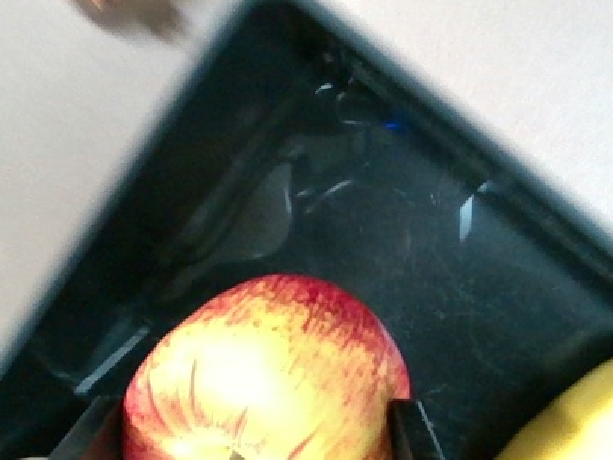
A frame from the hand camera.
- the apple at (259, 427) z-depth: 13.0 centimetres.
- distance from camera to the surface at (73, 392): 30.9 centimetres.
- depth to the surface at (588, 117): 23.9 centimetres.
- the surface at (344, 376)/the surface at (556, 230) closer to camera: The surface at (344, 376).
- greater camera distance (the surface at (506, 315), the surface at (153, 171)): The surface at (506, 315).
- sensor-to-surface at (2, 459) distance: 25.6 centimetres.
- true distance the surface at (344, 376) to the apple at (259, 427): 2.3 centimetres.
